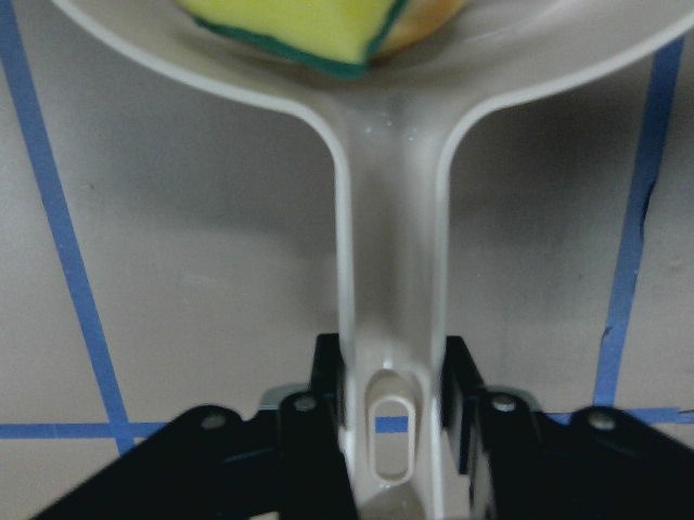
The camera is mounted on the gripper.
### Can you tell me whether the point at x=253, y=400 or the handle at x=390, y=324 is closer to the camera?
handle at x=390, y=324

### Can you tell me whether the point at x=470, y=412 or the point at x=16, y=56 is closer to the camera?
point at x=470, y=412

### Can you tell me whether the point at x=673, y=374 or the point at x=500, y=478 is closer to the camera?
point at x=500, y=478

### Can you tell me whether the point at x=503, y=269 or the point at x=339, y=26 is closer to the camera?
point at x=339, y=26

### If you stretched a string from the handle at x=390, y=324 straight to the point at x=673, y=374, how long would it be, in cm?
14.9

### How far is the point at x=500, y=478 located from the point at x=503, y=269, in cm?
13.8

